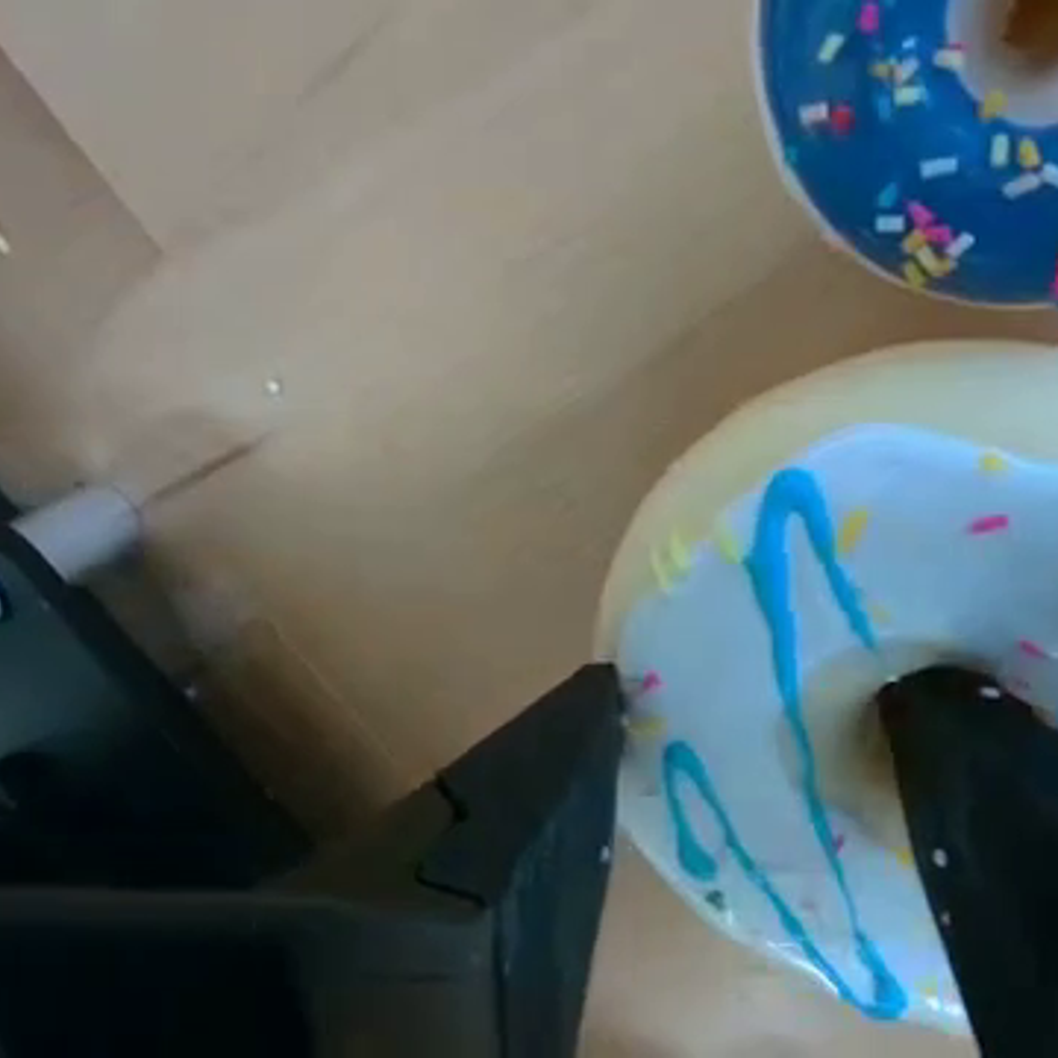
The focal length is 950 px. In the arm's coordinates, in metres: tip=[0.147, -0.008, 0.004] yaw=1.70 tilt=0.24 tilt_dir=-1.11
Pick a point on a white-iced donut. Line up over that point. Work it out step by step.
White-iced donut: at (994, 504)
Spot straight below the gripper: (728, 704)
Error right in the picture ≈ 0.025 m
Error up in the picture ≈ 0.028 m
Picture right, in the arm's axes = (cos(yaw), sin(yaw)) = (cos(1.70), sin(1.70)) = (-0.129, 0.992)
Picture up, in the arm's axes = (-sin(yaw), cos(yaw)) = (-0.992, -0.129)
Move = error right × picture right + error up × picture up = 0.025 × (-0.129, 0.992) + 0.028 × (-0.992, -0.129) = (-0.031, 0.021) m
New position = tip + move = (0.147, -0.008) + (-0.031, 0.021) = (0.116, 0.013) m
Length of the move = √((-0.031)² + 0.021²) = 0.037 m
Lined up already (within 0.02 m)? 0.037 ≥ 0.02, so no
